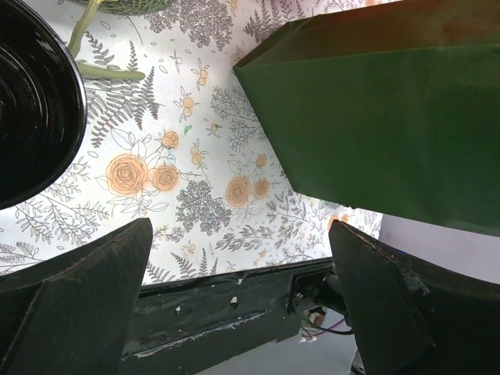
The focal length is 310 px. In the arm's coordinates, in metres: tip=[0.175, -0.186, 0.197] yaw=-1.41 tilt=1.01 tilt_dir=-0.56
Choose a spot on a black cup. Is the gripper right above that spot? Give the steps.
Black cup: pixel (42, 93)
Where the gripper would land: (97, 184)
Offset right in the image: about -0.056 m
Offset up in the image: about 0.066 m
Image right, in the arm's axes = (cos(yaw), sin(yaw)) = (cos(-1.41), sin(-1.41)) = (0.160, -0.987)
Image up, in the arm's axes = (-sin(yaw), cos(yaw)) = (0.987, 0.160)
Move = offset right * image right + offset up * image up = -0.056 * (0.160, -0.987) + 0.066 * (0.987, 0.160) = (0.056, 0.066) m
New position = tip + move = (0.175, -0.186) + (0.056, 0.066) = (0.231, -0.120) m
Length of the move = sqrt(0.056^2 + 0.066^2) = 0.087 m
Lined up (within 0.02 m)? 0.087 >= 0.02, so no
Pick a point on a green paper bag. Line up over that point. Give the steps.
Green paper bag: pixel (376, 99)
Where the gripper would land: (97, 184)
Offset right in the image: about 0.167 m
Offset up in the image: about 0.073 m
Image right, in the arm's axes = (cos(yaw), sin(yaw)) = (cos(-1.41), sin(-1.41)) = (0.160, -0.987)
Image up, in the arm's axes = (-sin(yaw), cos(yaw)) = (0.987, 0.160)
Move = offset right * image right + offset up * image up = 0.167 * (0.160, -0.987) + 0.073 * (0.987, 0.160) = (0.099, -0.153) m
New position = tip + move = (0.175, -0.186) + (0.099, -0.153) = (0.274, -0.339) m
Length of the move = sqrt(0.099^2 + (-0.153)^2) = 0.182 m
Lined up to begin with (within 0.02 m)? 0.182 >= 0.02, so no
